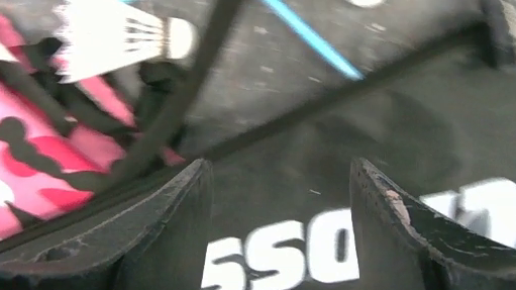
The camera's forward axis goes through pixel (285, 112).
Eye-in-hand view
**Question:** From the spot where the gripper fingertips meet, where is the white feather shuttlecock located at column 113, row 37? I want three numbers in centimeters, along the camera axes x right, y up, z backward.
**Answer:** (-10.2, 6.4, -11.3)

